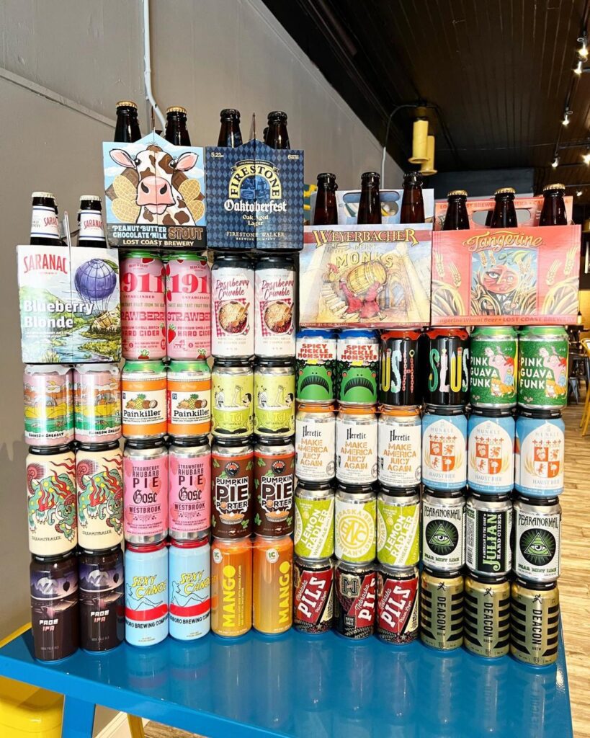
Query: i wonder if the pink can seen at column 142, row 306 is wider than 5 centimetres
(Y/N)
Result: Y
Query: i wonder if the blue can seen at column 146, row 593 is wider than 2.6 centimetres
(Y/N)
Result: Y
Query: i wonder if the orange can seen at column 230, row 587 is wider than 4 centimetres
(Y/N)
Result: Y
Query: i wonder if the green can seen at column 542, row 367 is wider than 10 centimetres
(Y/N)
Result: N
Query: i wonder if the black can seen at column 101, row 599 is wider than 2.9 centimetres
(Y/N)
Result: Y
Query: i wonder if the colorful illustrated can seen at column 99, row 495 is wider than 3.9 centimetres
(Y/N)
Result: Y
